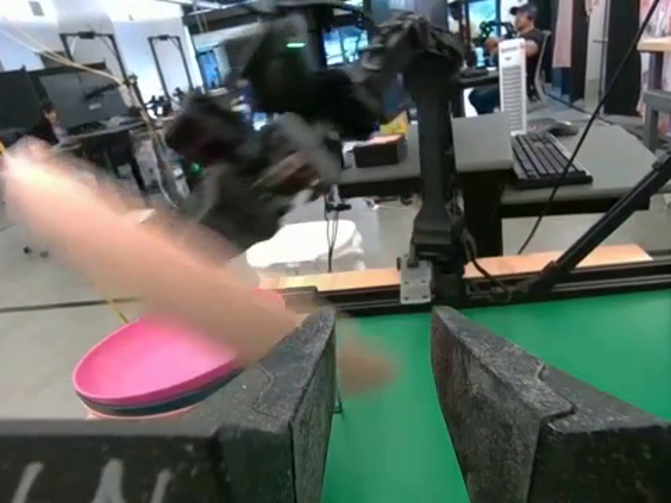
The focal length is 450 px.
Q: At what distance from the camera does point [146, 146] appear?
A: about 13.7 feet
Q: What's the as-the-crow-flies distance from point [146, 146] to point [18, 405]?
A: about 9.0 feet
Q: Point [227, 239] is how far from the camera?
A: about 1.1 feet
Q: Which one is closer to the lens, point [7, 289] or point [18, 405], in this image?
A: point [18, 405]
Q: Which one's further back, point [172, 27] or point [140, 148]?
A: point [172, 27]
Q: For this image, determine the depth of point [557, 180].
A: about 3.2 feet
